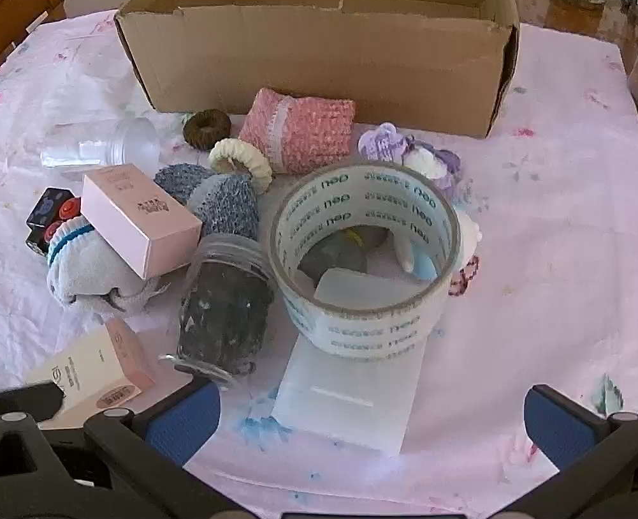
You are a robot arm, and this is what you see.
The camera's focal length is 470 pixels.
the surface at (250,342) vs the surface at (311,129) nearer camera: surface at (250,342)
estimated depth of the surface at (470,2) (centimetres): 43.7
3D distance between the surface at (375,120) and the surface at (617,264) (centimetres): 20.7
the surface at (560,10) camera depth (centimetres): 45.1
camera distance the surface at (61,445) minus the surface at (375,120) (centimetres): -27.4
